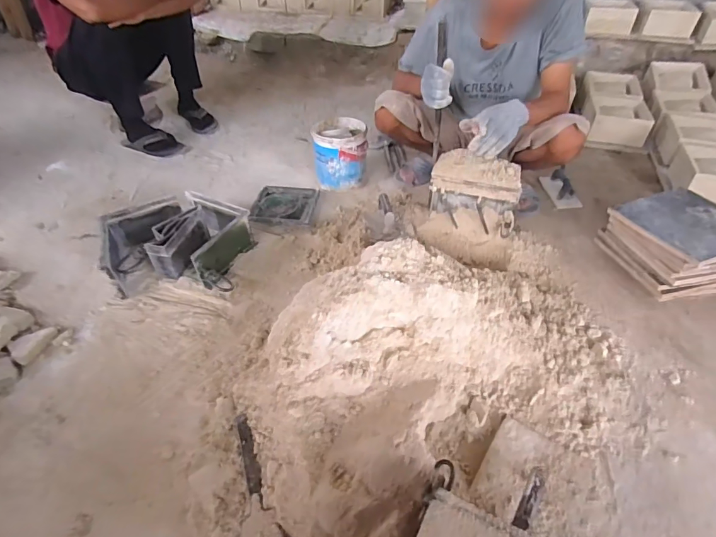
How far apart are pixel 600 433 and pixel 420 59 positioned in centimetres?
101.3

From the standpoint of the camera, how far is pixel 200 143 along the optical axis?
5.359 feet

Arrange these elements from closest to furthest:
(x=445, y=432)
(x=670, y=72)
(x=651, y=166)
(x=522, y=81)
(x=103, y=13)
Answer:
(x=445, y=432) < (x=522, y=81) < (x=103, y=13) < (x=651, y=166) < (x=670, y=72)

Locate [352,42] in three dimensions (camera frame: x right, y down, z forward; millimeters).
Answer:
(-31, -1133, 2131)

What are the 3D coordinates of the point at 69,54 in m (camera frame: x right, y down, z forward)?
(-0.968, -0.718, 1.419)

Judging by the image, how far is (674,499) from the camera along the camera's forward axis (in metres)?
0.731

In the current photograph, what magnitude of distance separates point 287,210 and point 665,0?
184.3 cm

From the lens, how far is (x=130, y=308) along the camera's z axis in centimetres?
104.7

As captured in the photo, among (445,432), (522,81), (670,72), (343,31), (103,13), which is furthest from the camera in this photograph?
(343,31)

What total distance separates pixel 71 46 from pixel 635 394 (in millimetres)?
1890

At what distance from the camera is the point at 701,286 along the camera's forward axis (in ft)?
3.304

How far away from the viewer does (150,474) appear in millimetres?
766

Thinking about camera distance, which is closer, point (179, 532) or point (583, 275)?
point (179, 532)

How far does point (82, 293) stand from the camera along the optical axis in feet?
3.718

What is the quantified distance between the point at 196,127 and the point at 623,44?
5.906 ft

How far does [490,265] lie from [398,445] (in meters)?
0.572

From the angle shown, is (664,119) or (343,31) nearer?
(664,119)

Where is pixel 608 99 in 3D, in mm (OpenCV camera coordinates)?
(946, -639, 1611)

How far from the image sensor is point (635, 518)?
71.0 cm

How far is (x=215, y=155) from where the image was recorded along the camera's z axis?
1566mm

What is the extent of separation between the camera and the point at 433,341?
2.763 feet

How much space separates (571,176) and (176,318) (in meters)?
1.314

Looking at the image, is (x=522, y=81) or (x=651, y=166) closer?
(x=522, y=81)
